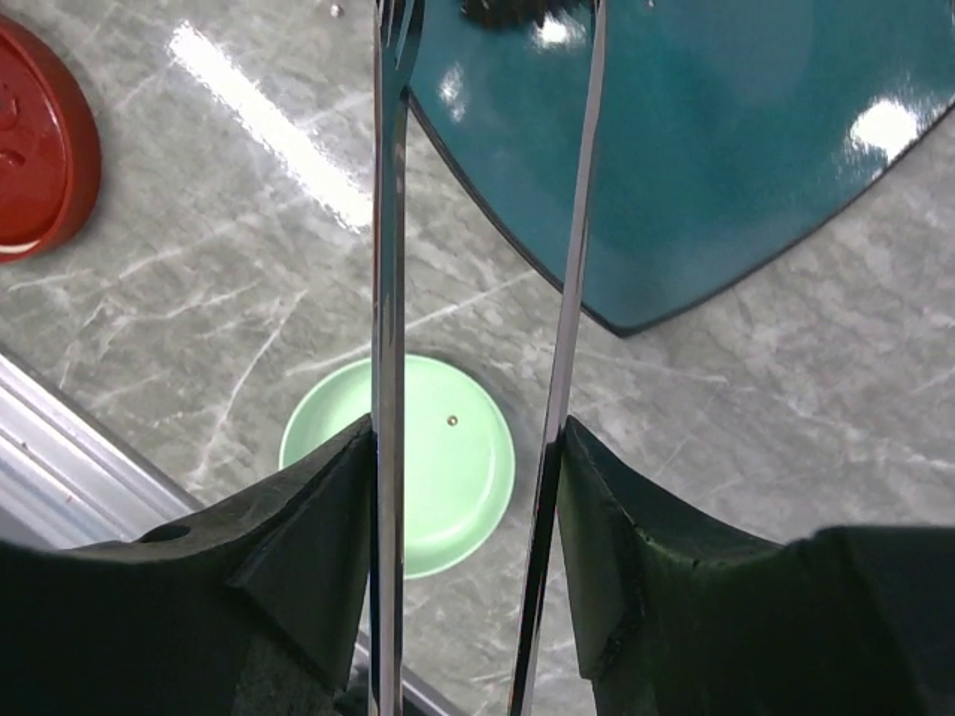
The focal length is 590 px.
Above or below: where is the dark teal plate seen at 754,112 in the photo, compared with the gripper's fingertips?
Above
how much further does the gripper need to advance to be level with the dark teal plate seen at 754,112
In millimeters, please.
145 mm
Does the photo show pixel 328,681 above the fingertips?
No
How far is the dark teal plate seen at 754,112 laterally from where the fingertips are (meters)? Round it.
0.11 m right
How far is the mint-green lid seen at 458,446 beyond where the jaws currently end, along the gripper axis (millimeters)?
78 mm
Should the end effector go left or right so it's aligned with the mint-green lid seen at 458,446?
Left
